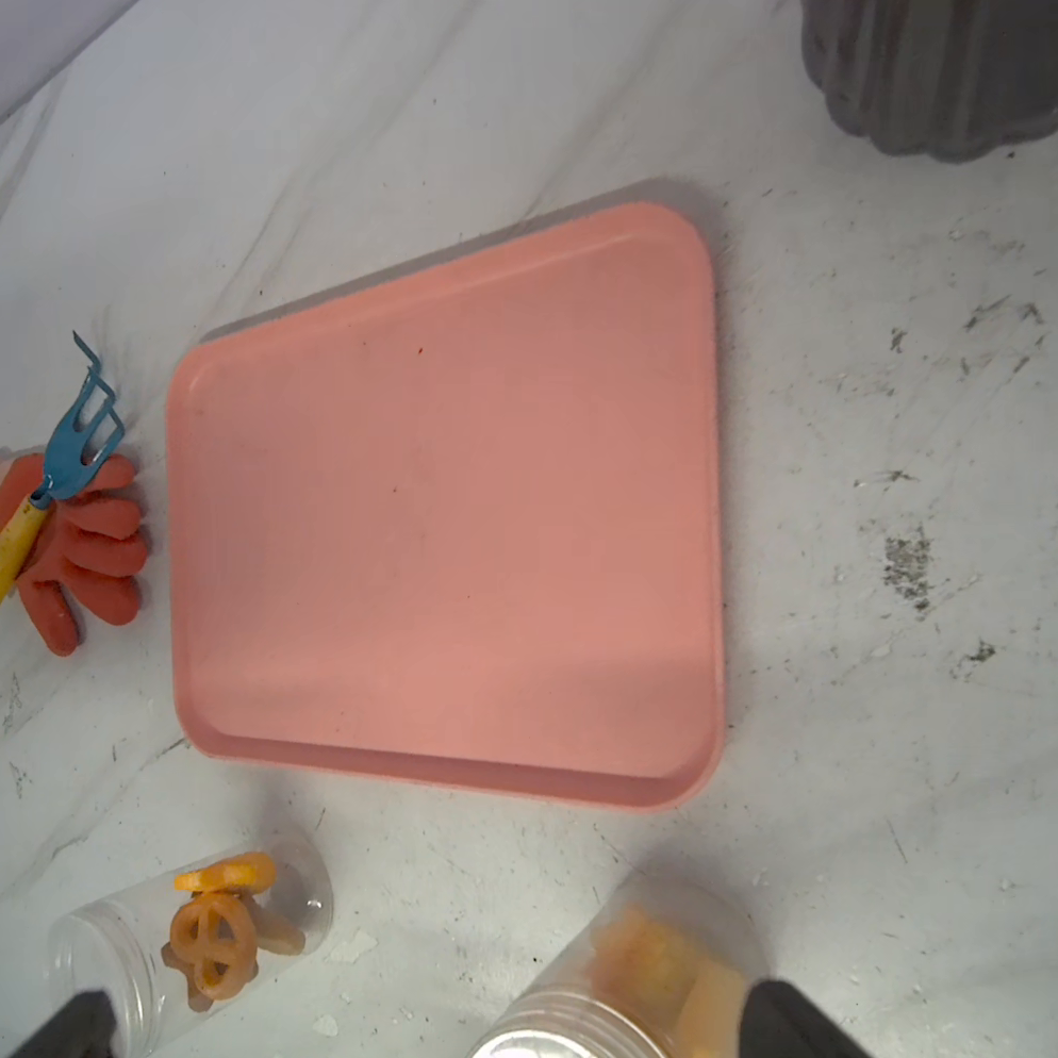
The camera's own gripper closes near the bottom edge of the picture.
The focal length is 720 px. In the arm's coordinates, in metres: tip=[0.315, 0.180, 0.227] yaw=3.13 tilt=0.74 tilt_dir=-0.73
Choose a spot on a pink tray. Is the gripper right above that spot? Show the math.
Pink tray: pixel (447, 448)
Spot straight below the gripper: (749, 762)
Error right in the picture ~ -0.128 m
Error up in the picture ~ 0.124 m
Picture right, in the arm's axes = (cos(yaw), sin(yaw)) = (cos(3.13), sin(3.13)) = (-1.000, 0.012)
Picture up, in the arm's axes = (-sin(yaw), cos(yaw)) = (-0.012, -1.000)
Move = error right * picture right + error up * picture up = -0.128 * (-1.000, 0.012) + 0.124 * (-0.012, -1.000) = (0.127, -0.126) m
Goal = tip + move = (0.315, 0.180) + (0.127, -0.126) = (0.442, 0.054) m
Distance to move = sqrt(0.127**2 + (-0.126)**2) = 0.179 m
Lined up (within 0.02 m)? 0.179 >= 0.02, so no
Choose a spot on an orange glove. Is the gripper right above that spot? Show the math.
Orange glove: pixel (92, 545)
Spot straight below the gripper: (749, 762)
Error right in the picture ~ -0.387 m
Error up in the picture ~ 0.093 m
Picture right, in the arm's axes = (cos(yaw), sin(yaw)) = (cos(3.13), sin(3.13)) = (-1.000, 0.012)
Picture up, in the arm's axes = (-sin(yaw), cos(yaw)) = (-0.012, -1.000)
Move = error right * picture right + error up * picture up = -0.387 * (-1.000, 0.012) + 0.093 * (-0.012, -1.000) = (0.386, -0.098) m
Goal = tip + move = (0.315, 0.180) + (0.386, -0.098) = (0.701, 0.082) m
Distance to move = sqrt(0.386**2 + (-0.098)**2) = 0.398 m
Lined up (within 0.02 m)? 0.398 >= 0.02, so no
